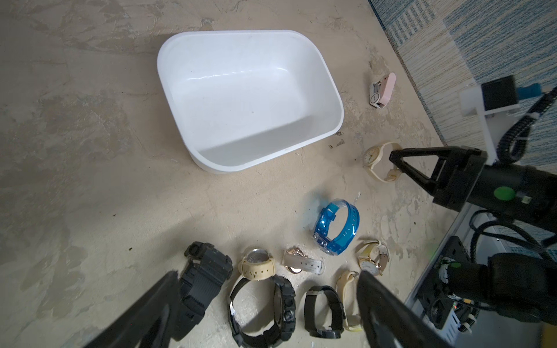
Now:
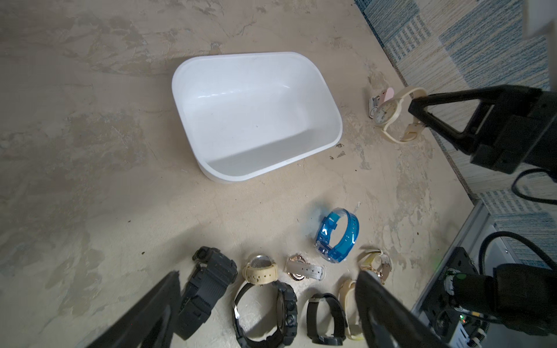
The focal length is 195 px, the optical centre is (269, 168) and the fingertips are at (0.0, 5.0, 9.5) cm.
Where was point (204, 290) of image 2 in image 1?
[197, 289]
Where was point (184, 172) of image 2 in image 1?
[174, 162]
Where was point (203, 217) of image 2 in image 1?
[196, 209]
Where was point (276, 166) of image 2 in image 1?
[273, 155]
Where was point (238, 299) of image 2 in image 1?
[234, 294]
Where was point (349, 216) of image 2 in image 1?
[349, 208]
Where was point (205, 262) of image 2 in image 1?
[198, 259]
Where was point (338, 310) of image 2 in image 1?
[336, 302]
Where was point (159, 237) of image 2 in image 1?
[148, 232]
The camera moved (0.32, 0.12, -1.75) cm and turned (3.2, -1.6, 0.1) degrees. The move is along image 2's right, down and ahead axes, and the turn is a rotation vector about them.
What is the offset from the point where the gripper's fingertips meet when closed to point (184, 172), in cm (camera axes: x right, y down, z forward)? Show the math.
Match in image 1: (174, 162)
Lens distortion: small
With the camera's turn undone = (174, 162) rotated by (-3.2, 1.6, -0.1) degrees = (181, 173)
Disparity in x = 181 - 184 = -3 px, too small to triangulate
Depth ≈ 26.6 cm
Right of the camera = (x - centre x) * depth / focal length = (184 - 269) * 26.6 / 195 = -11.6 cm
Down from the camera = (y - centre y) * depth / focal length = (172 - 168) * 26.6 / 195 = 0.5 cm
Offset = (right, down, depth) - fingertips = (-11.6, 0.5, 26.6) - (0.0, 5.0, 9.5) = (-11.6, -4.5, 17.1) cm
Would closing now pinch that exact spot? no
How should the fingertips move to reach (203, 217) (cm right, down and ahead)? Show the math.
Match in image 1: (196, 209)
Lens distortion: small
With the camera's turn undone = (196, 209) rotated by (-3.2, 1.6, -0.1) degrees = (201, 220)
Disparity in y = 220 - 217 = 3 px, too small to triangulate
Depth ≈ 26.0 cm
Right of the camera ≈ -8.7 cm
Down from the camera ≈ 6.1 cm
Offset = (right, down, depth) - fingertips = (-8.7, 6.1, 26.0) - (0.0, 5.0, 9.5) = (-8.7, 1.1, 16.5) cm
Would closing now pinch that exact spot? no
